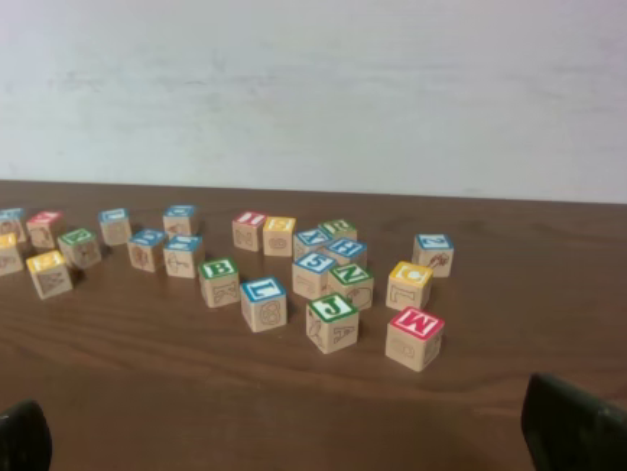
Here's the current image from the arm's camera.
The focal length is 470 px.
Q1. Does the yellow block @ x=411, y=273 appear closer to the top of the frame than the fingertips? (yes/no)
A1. Yes.

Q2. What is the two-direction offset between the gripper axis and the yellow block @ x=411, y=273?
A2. 4.6 in right / 4.1 in down.

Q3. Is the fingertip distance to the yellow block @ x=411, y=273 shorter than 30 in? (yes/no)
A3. Yes.

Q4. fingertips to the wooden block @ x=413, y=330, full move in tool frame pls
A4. 4.0 in right / 4.5 in down / 8.3 in forward.

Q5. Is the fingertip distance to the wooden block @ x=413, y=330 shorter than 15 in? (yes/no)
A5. Yes.

